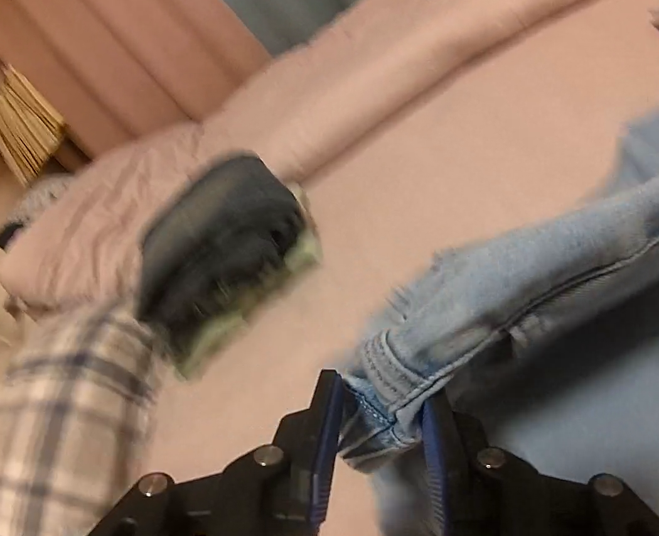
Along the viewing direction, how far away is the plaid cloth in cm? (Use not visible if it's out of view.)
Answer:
It's roughly 31.4 centimeters from the lens.
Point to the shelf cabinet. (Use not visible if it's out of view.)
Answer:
not visible
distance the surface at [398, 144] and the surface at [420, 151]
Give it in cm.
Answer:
Estimated: 4.7 centimeters.
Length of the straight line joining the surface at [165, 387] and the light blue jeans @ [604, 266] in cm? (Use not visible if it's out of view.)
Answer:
40.6 centimeters or so.
